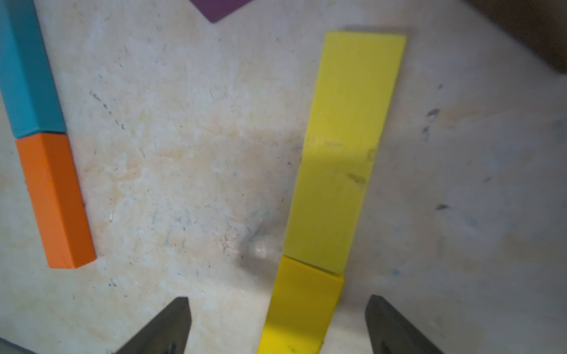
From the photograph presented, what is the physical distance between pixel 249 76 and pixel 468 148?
0.098m

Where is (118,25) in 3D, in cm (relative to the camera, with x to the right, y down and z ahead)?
(-9.2, -8.7, 11.4)

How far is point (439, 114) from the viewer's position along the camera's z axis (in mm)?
79

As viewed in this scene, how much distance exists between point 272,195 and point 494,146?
9.2cm

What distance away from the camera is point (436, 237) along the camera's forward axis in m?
0.085

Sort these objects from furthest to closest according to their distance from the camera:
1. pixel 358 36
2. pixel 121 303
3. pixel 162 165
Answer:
pixel 121 303 > pixel 162 165 > pixel 358 36

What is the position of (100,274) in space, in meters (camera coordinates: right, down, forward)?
(-0.138, 0.062, 0.152)

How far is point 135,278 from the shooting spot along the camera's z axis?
142 mm

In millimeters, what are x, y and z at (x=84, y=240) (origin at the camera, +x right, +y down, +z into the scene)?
(-141, 35, 143)

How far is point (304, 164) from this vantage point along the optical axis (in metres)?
0.085

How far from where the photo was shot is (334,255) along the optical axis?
0.286ft

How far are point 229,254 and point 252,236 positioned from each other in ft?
0.063

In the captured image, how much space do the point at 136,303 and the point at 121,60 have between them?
0.500 ft

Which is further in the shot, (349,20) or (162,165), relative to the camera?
(162,165)

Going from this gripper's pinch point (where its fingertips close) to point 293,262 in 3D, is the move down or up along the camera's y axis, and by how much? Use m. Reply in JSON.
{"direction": "up", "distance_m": 0.018}

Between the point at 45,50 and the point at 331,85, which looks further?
the point at 45,50

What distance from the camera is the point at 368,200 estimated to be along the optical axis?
0.090 meters

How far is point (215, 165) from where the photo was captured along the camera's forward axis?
110 mm

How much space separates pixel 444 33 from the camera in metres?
0.074

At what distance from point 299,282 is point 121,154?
0.434 feet

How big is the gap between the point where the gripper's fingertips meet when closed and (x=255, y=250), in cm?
2.8

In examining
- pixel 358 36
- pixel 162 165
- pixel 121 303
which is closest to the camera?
pixel 358 36

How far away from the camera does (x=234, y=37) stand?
0.096m

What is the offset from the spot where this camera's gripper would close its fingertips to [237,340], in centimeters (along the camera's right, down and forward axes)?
(-2.7, 3.8, 2.9)

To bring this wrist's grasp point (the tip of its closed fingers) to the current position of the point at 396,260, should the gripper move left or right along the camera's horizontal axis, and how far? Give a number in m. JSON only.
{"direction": "right", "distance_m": 0.053}

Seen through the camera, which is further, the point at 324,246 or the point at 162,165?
the point at 162,165
